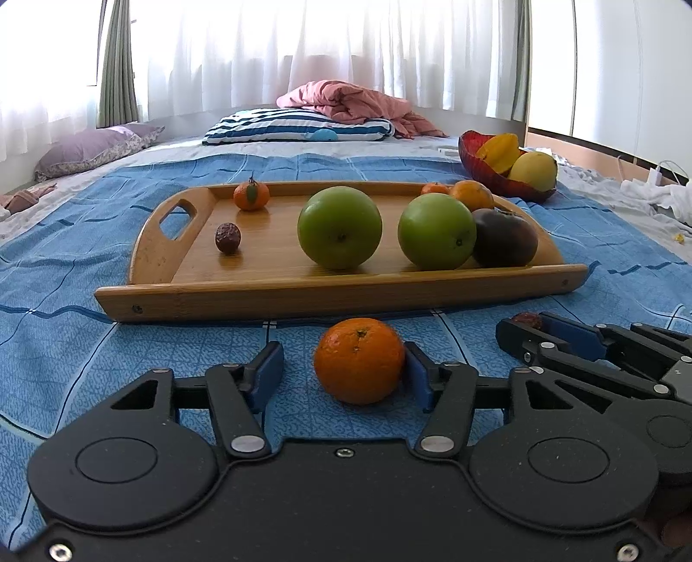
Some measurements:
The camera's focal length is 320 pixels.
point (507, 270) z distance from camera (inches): 8.2
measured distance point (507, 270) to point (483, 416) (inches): 4.7
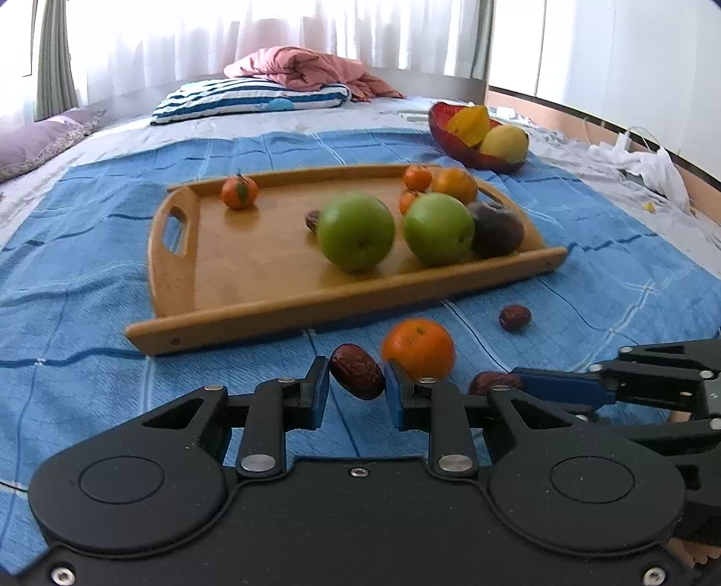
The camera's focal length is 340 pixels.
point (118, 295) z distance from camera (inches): 8.6
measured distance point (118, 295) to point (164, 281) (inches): 2.3
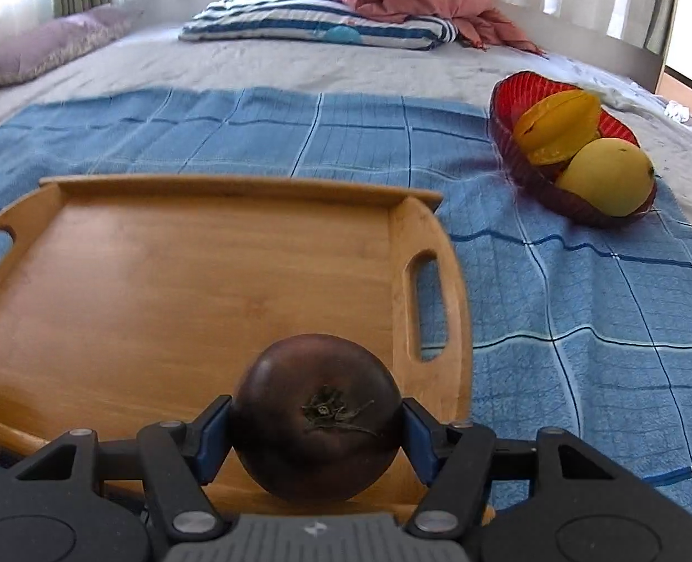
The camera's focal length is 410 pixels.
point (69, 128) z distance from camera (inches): 18.2
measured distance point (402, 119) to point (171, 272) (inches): 13.6
